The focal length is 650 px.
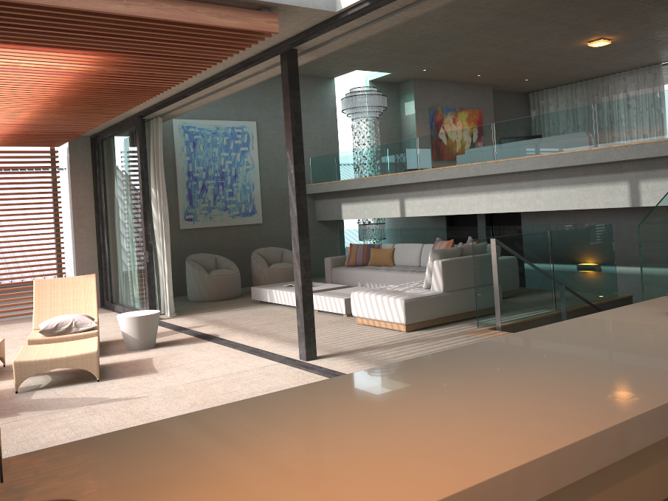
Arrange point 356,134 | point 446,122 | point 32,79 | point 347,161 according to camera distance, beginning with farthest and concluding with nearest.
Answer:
1. point 446,122
2. point 356,134
3. point 347,161
4. point 32,79

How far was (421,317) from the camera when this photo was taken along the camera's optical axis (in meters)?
7.30

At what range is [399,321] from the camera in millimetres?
7243

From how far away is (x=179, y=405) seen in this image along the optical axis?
511cm

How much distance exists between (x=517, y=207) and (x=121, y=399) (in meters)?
6.23

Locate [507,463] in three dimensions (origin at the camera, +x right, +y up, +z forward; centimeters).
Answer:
(33, -40, 125)

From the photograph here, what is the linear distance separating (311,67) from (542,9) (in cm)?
480

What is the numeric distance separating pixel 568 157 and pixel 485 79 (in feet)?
25.0

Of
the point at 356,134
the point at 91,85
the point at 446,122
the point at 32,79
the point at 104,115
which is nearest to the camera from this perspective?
the point at 32,79

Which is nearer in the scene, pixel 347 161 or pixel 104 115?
pixel 104 115

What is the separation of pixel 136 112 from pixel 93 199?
2.78 m

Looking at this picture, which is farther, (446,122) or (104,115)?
(446,122)

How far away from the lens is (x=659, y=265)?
17.8ft

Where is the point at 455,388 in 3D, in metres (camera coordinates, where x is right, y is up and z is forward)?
(0.33, -0.37, 1.77)

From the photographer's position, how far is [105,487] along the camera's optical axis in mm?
1276

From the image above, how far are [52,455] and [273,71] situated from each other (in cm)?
601

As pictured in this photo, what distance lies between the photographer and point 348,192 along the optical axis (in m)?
12.8

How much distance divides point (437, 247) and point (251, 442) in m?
8.52

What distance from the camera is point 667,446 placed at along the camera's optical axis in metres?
1.57

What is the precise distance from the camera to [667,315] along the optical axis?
8.41ft

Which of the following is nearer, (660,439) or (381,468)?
(381,468)

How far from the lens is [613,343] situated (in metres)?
2.16

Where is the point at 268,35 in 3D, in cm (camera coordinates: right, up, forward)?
(-50, 164, 490)
